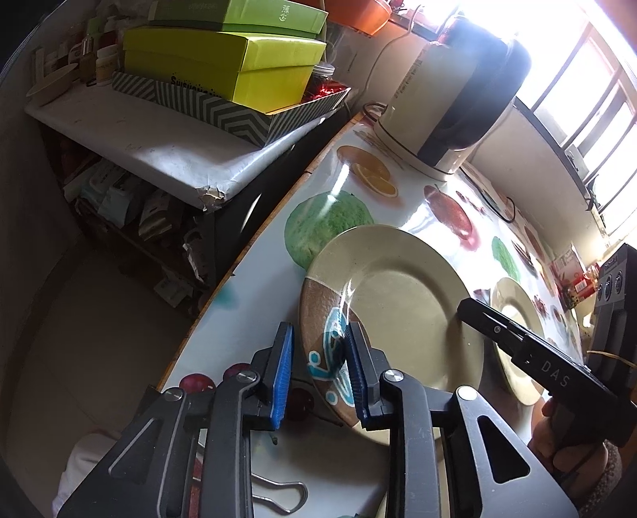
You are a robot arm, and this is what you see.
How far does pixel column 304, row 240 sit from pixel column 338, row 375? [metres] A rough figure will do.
About 0.09 m, straight-line.
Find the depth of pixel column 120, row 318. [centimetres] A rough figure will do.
The camera is 61 cm from pixel column 120, row 318.
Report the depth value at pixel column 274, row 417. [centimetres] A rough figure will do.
It's about 6 cm away.
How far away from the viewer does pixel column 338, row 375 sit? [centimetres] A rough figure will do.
Estimated at 11 cm.
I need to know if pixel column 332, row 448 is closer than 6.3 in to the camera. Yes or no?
Yes
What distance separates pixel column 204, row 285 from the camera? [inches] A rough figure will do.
Somewhere near 16 in.
